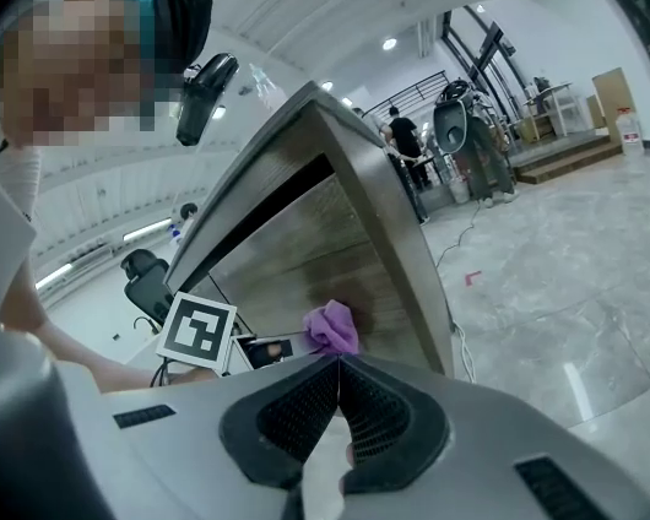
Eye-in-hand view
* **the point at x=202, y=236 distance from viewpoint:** 0.329 m
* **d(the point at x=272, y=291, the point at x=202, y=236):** 0.180 m
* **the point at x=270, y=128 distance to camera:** 0.175 m
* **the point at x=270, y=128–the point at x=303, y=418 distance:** 0.246 m
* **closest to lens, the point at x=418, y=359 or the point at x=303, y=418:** The point at x=303, y=418
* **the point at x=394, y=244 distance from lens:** 0.187 m
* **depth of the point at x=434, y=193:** 2.265 m
